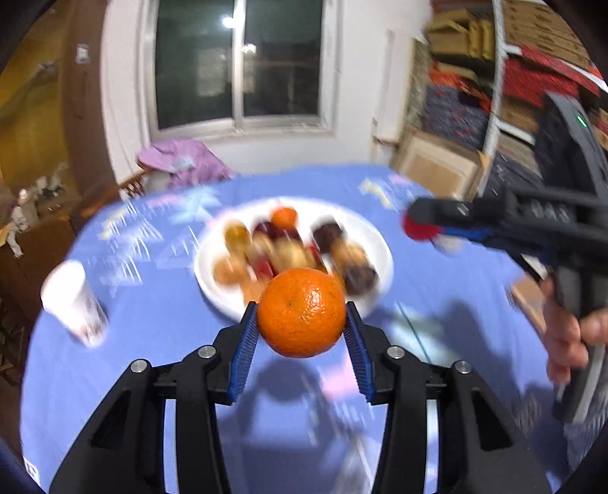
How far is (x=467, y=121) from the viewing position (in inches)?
38.29

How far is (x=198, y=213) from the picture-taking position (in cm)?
42.3

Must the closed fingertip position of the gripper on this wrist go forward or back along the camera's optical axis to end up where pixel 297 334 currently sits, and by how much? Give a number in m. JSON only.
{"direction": "back", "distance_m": 0.031}

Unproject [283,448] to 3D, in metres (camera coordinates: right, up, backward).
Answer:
(-0.014, -0.167, -0.144)

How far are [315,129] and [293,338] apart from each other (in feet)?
4.942

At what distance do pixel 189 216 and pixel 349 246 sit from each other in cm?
30.9

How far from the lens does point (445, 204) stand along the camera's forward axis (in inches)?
4.60

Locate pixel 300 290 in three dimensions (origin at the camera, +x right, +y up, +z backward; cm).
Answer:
(0.0, -1.9, -10.6)

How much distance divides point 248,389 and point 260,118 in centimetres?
145.2

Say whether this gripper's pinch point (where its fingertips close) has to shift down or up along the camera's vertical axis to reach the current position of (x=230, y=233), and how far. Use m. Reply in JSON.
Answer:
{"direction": "up", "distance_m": 0.059}

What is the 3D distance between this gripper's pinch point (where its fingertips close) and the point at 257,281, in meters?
0.124

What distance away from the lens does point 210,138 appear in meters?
1.182

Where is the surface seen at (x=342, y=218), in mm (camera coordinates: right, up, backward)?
(70, 53, -383)

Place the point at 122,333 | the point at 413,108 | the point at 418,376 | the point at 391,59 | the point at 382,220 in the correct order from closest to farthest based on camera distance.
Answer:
the point at 418,376 < the point at 122,333 < the point at 382,220 < the point at 391,59 < the point at 413,108

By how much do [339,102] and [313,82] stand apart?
0.740ft

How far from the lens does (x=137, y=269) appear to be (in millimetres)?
302

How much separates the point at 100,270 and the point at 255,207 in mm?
301

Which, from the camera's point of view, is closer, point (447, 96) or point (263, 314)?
point (263, 314)

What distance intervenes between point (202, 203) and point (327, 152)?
1168 mm

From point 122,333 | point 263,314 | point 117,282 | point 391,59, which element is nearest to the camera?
point 263,314

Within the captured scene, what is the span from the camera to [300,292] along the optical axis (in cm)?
10.6

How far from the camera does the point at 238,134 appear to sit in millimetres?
1230

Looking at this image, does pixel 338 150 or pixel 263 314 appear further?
pixel 338 150

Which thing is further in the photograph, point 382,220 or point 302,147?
point 302,147

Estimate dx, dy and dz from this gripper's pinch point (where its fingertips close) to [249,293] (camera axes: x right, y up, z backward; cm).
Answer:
(-5.2, -1.0, -10.6)

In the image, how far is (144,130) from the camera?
101.7 centimetres

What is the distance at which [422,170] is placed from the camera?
1.259 metres
